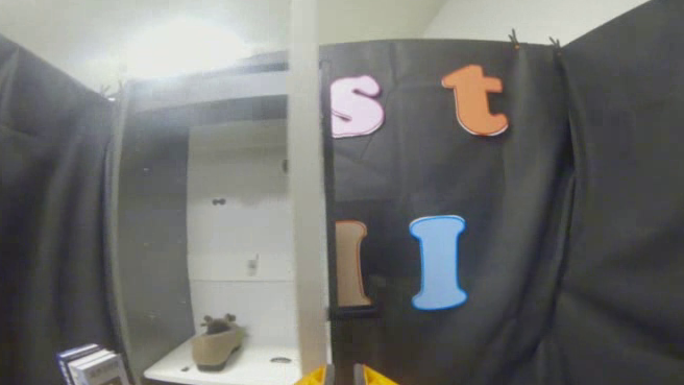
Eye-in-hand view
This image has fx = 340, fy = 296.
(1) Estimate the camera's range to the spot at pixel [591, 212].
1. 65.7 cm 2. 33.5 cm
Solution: 1
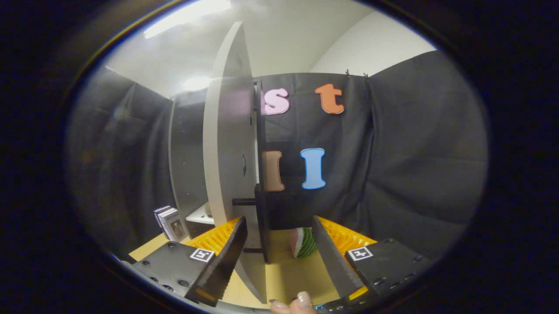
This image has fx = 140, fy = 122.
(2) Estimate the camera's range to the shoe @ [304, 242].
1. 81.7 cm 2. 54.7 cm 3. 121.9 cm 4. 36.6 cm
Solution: 2
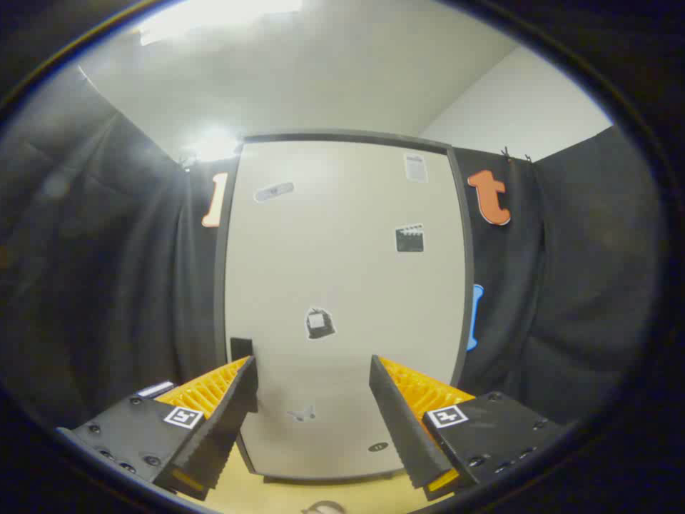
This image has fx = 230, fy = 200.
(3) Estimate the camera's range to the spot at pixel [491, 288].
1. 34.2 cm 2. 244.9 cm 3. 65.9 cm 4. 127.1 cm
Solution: 3
